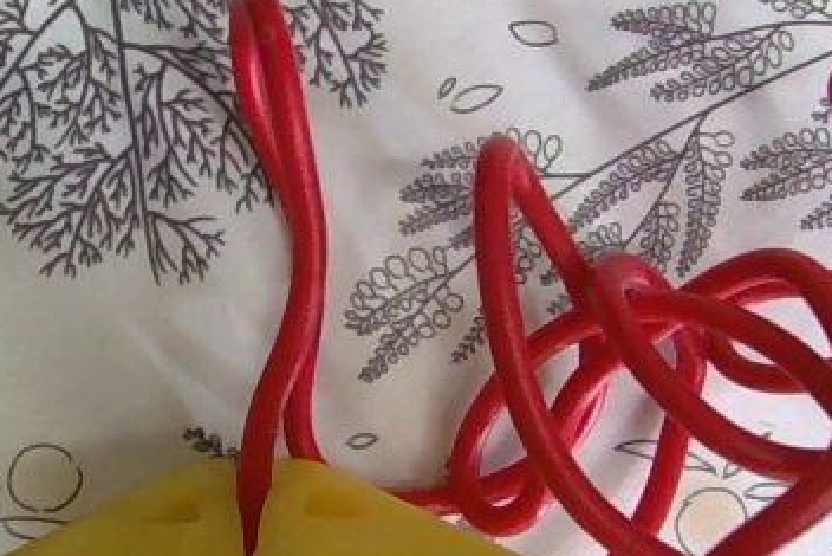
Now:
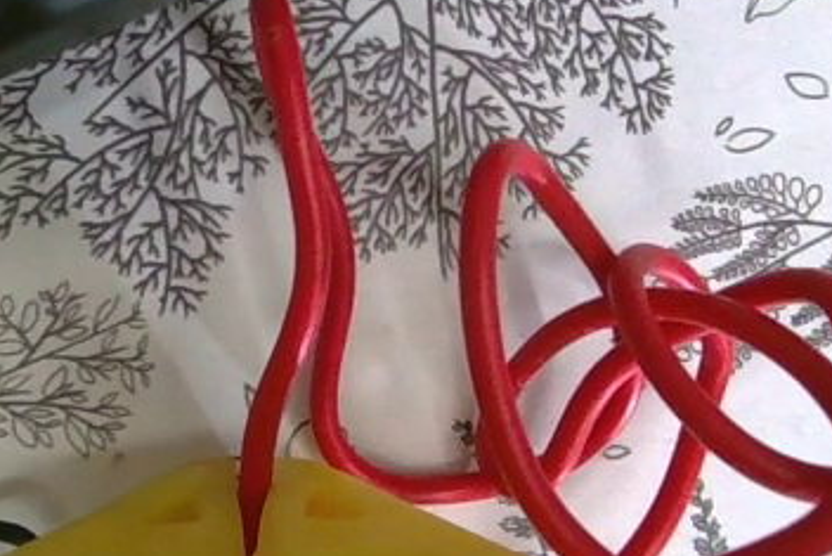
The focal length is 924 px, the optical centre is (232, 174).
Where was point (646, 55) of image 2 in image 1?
[354, 24]
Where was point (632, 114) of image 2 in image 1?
[344, 88]
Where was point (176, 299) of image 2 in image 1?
out of view
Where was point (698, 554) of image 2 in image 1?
hidden
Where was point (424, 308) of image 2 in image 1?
[139, 317]
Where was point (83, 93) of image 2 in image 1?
out of view
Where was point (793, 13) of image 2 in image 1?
out of view
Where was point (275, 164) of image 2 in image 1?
out of view
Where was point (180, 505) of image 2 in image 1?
on the gripper
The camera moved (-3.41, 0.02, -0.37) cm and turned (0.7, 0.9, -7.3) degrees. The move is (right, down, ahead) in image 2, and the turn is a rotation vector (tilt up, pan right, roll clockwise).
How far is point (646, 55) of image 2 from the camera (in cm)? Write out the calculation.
In image 1: (354, 24)
Lens distortion: small
With the camera's turn undone = (354, 24) rotated by (-0.7, -0.9, 7.3) degrees = (356, 52)
Disparity in x = 356 − 646 = -290 px
Pixels from centre = 356 − 232 = 124 px
Depth = (focal length × move right − pixels from centre × move ahead) / disparity = (924 × (-3.41) − 124 × (-0.37)) / (-290) = (-3150.84 − (-45.88)) / (-290) = -3104.96 / (-290) = 10.7 cm
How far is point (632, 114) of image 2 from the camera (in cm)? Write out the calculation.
In image 1: (344, 88)
Lens distortion: small
With the camera's turn undone = (344, 88) rotated by (-0.7, -0.9, 7.3) degrees = (339, 113)
Disparity in x = 339 − 632 = -293 px
Pixels from centre = 339 − 232 = 107 px
Depth = (focal length × move right − pixels from centre × move ahead) / disparity = (924 × (-3.41) − 107 × (-0.37)) / (-293) = (-3150.84 − (-39.59)) / (-293) = -3111.25 / (-293) = 10.6 cm
